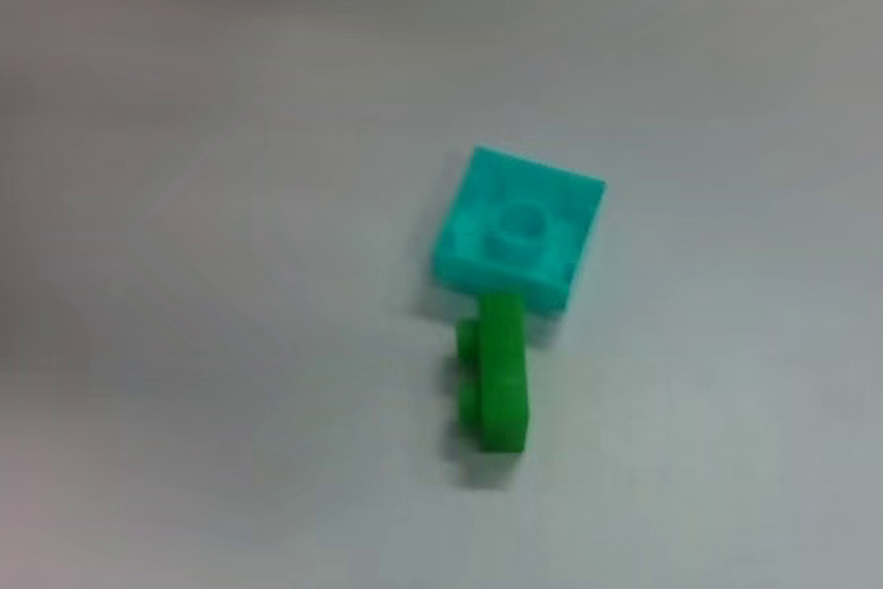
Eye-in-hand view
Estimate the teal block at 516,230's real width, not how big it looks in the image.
3.1 centimeters
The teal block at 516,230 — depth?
27.2 centimeters
